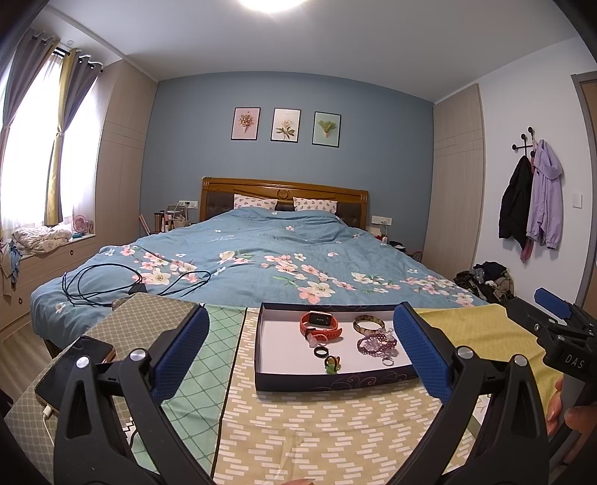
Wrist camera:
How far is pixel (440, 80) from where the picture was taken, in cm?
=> 166.4 centimeters
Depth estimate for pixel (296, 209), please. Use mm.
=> 2277 millimeters
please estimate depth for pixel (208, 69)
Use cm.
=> 202.4 centimeters
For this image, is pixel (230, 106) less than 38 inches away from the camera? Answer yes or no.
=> no
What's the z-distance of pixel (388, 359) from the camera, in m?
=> 0.301 meters
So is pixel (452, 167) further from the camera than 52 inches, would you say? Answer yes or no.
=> yes
